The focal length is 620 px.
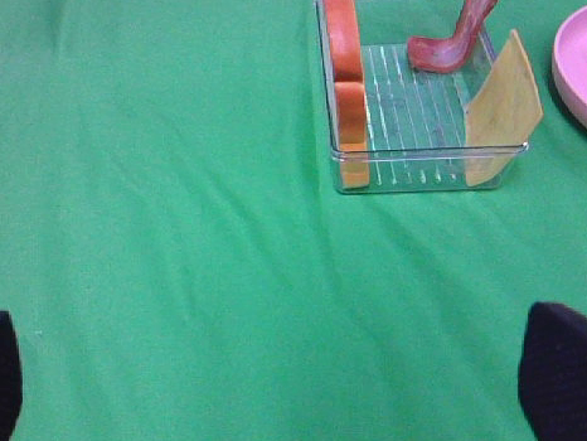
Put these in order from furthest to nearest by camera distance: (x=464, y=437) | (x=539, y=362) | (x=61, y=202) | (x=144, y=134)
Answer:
(x=144, y=134) → (x=61, y=202) → (x=464, y=437) → (x=539, y=362)

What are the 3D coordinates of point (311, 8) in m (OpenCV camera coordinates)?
(0.018, -0.206, 0.596)

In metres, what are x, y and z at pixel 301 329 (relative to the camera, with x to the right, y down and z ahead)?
(0.005, 0.068, 0.393)

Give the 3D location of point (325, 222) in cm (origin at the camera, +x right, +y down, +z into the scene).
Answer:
(2.3, 0.1, 44.1)

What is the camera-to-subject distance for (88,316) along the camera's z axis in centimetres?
39.7

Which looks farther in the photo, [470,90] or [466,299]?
[470,90]

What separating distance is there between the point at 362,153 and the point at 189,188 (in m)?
0.13

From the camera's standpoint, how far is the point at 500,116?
1.474 feet

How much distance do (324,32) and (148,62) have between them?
0.19 meters

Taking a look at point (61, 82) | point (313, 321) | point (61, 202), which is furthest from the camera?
point (61, 82)

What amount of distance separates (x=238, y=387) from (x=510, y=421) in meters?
0.15

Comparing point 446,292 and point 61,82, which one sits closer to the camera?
point 446,292

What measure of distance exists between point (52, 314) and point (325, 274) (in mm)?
178

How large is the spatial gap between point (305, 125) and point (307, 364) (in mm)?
203

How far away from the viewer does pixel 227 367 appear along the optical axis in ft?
1.24

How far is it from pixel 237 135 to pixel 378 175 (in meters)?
0.12

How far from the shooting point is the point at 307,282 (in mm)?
412

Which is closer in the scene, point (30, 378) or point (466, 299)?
point (30, 378)

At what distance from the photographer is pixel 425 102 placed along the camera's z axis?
0.52 metres

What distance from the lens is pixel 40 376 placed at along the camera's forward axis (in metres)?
0.37

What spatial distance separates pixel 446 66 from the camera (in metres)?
0.53

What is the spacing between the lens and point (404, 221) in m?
0.44

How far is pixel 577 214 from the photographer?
44.7cm
